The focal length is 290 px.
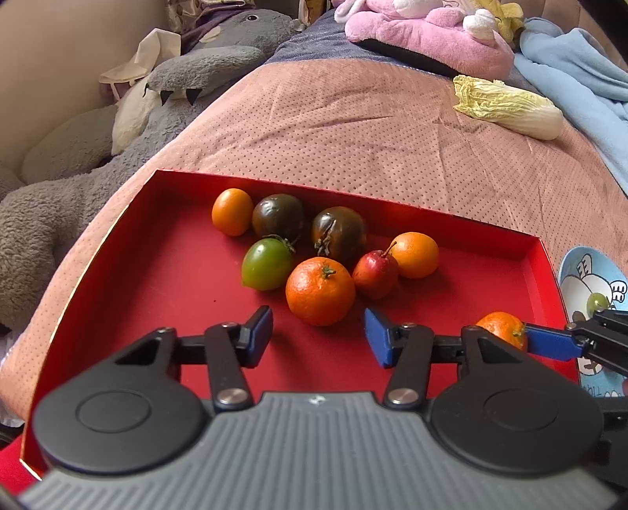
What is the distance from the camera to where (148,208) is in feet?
0.657

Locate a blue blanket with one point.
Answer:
(581, 79)

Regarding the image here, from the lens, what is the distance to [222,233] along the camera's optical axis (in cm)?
20.8

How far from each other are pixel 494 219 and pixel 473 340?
0.715 feet

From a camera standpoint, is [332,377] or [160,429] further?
[332,377]

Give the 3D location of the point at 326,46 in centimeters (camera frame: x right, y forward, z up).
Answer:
(1.7, 52.5, 41.7)

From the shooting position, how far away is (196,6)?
3.015 ft

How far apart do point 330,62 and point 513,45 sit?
3.351 feet

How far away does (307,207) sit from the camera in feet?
0.701

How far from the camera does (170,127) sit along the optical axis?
60.5cm

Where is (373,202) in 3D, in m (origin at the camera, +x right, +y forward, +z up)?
(0.040, 0.208, 0.028)

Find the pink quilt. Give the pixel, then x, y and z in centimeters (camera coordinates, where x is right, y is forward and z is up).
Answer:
(353, 130), at (3.9, 30.8, 12.4)

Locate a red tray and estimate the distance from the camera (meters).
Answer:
[137, 314], 0.161 meters

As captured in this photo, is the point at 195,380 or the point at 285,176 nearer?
the point at 195,380

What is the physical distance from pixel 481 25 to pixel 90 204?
85.8 centimetres

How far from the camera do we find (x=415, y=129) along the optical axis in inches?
12.77

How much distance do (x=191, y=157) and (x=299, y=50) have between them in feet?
1.439

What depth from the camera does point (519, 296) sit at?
0.653 feet

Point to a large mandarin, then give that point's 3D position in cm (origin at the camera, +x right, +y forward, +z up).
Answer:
(320,290), at (0.1, 15.5, -2.6)

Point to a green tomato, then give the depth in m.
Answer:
(266,264), 0.169 m

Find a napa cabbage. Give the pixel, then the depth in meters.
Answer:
(508, 107), 0.347 meters

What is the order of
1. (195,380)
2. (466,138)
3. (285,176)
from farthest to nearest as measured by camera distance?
(466,138) > (285,176) > (195,380)

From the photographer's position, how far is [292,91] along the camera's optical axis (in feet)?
1.112
